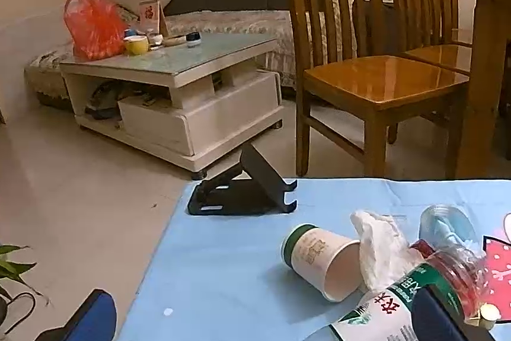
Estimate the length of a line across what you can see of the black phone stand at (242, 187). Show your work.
Physical size: about 9.7 cm
Endpoints: (242, 149), (242, 214)
Apparent size = 214 - 149 = 65 px
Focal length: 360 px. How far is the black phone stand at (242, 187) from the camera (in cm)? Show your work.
Depth = focal length * physical size / apparent size = 360 * 9.7 / 65 = 53.7 cm
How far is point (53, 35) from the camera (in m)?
2.721
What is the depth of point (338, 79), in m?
1.054
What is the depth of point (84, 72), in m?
1.753
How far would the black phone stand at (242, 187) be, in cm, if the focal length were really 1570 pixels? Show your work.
Depth = focal length * physical size / apparent size = 1570 * 9.7 / 65 = 234.3 cm
